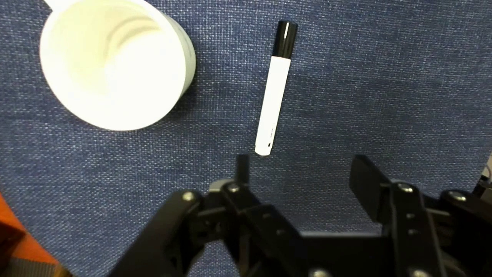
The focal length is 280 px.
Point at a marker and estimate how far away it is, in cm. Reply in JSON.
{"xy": [287, 27], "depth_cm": 28.6}
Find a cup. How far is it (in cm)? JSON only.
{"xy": [117, 50], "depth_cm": 26.5}
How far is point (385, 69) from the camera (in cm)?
31.4
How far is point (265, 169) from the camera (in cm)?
34.2
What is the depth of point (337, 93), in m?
0.317
